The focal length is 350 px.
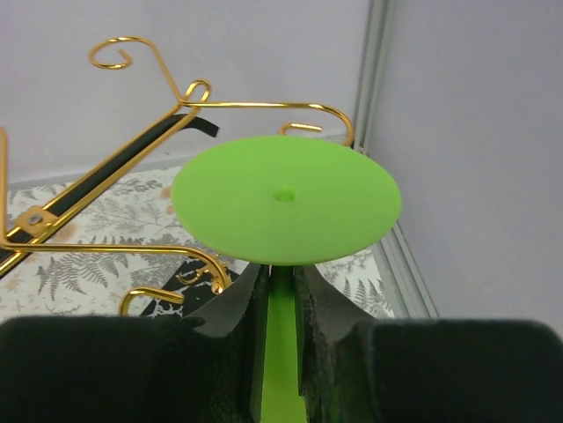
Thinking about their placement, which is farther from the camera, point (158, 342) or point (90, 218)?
point (90, 218)

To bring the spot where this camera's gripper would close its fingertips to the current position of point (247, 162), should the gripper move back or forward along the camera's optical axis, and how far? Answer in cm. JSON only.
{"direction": "back", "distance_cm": 2.7}

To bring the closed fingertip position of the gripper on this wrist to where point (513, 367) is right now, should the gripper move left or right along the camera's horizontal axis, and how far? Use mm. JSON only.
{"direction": "right", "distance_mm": 21}

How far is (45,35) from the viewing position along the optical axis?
45.3 centimetres

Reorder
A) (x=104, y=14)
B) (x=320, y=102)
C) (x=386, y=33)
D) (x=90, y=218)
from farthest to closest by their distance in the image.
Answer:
(x=320, y=102) → (x=90, y=218) → (x=386, y=33) → (x=104, y=14)

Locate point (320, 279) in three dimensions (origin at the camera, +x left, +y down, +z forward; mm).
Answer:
(-11, 20, 108)

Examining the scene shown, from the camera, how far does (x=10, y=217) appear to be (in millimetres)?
569

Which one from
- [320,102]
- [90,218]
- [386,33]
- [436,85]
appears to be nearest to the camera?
[436,85]

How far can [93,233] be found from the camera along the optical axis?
1.769 ft

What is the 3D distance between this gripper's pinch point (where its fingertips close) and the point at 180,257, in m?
0.389

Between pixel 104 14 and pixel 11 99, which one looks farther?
pixel 11 99

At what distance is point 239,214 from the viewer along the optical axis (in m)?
0.102

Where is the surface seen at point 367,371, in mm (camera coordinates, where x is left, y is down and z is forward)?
(-9, 16, 35)

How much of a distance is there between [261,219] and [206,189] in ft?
0.073

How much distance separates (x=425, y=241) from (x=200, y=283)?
0.323 m

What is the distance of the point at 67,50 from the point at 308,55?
345mm

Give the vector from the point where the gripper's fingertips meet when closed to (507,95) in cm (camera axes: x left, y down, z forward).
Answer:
(-19.7, -12.4, 15.1)

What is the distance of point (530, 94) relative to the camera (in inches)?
10.88

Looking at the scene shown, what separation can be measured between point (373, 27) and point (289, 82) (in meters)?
0.150

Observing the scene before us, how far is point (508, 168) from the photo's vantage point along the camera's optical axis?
12.34 inches

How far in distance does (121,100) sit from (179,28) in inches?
5.96

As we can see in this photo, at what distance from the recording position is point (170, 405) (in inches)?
1.32

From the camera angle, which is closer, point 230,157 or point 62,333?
point 62,333

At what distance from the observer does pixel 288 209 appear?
0.345 ft

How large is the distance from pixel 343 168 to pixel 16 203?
0.672 meters

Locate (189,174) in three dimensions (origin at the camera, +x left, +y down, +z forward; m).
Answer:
(0.032, -0.014, 0.115)

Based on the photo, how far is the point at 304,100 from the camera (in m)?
0.601
